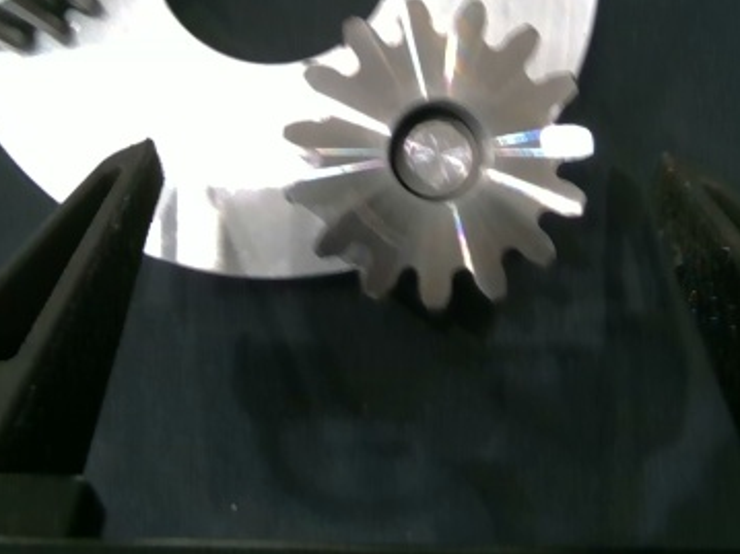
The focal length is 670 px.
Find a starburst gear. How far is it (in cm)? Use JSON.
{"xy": [429, 190], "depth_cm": 10.8}
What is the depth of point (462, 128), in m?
0.108
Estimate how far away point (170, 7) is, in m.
0.143
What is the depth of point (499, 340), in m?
0.149
